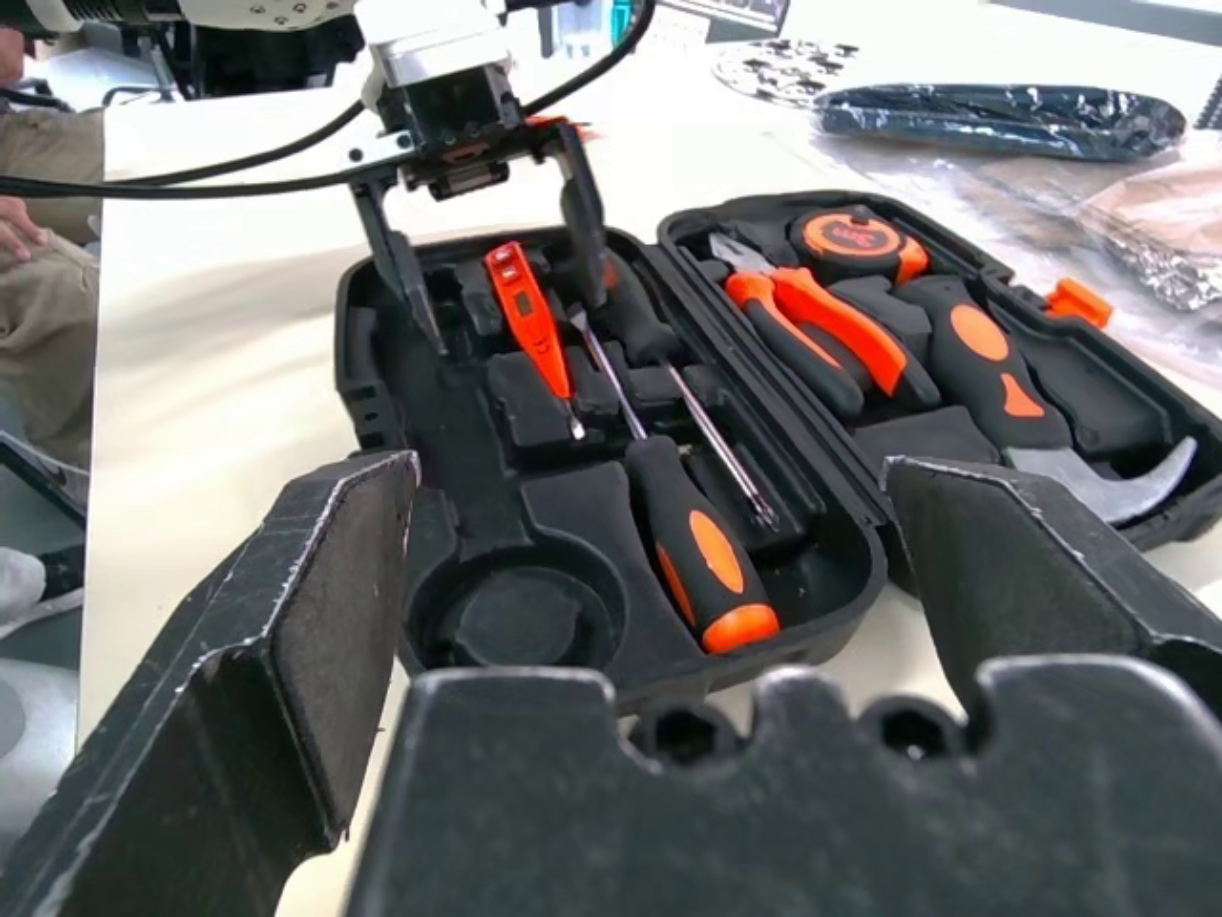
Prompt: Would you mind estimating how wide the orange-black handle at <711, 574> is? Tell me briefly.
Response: 0.023m

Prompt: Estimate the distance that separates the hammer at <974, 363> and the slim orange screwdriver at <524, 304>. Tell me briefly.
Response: It's about 0.178m.

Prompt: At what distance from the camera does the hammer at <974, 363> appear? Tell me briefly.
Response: It's 0.289m away.

